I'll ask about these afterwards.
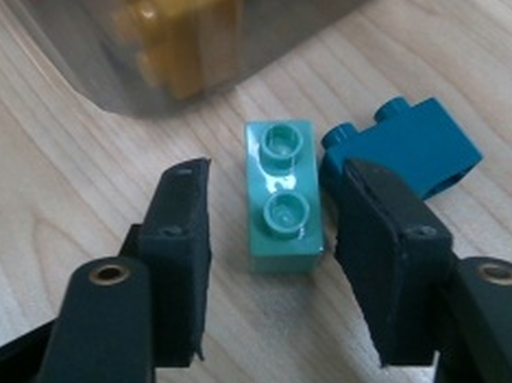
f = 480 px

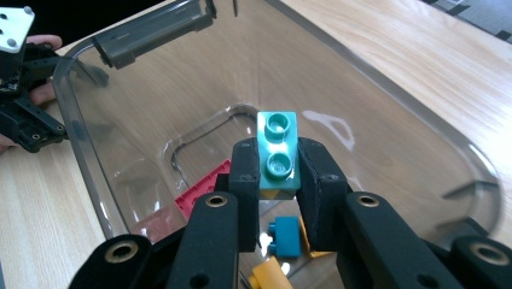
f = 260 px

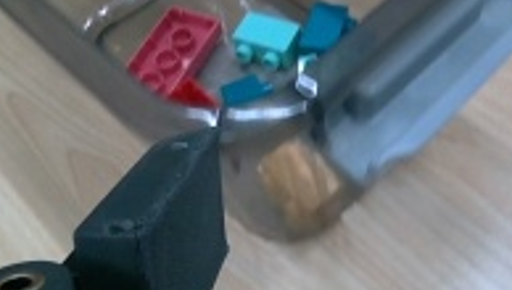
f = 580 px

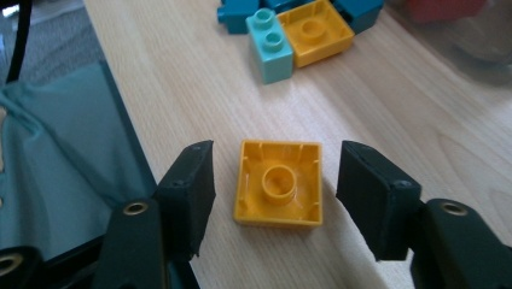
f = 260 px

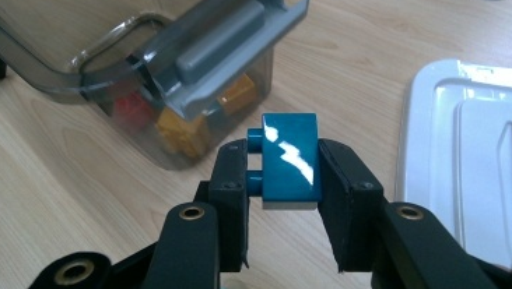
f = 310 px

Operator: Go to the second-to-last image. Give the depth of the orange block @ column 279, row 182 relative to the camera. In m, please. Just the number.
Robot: 0.115
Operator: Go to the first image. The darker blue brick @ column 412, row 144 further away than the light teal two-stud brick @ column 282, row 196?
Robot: yes
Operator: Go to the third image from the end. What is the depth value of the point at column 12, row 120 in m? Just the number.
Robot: 0.331
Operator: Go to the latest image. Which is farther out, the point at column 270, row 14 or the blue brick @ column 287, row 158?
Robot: point at column 270, row 14
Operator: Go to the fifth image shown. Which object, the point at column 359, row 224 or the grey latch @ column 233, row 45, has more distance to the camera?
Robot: grey latch @ column 233, row 45
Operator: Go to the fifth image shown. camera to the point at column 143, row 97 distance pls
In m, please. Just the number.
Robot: 0.143
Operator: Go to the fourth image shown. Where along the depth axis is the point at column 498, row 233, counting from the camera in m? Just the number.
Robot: 0.106
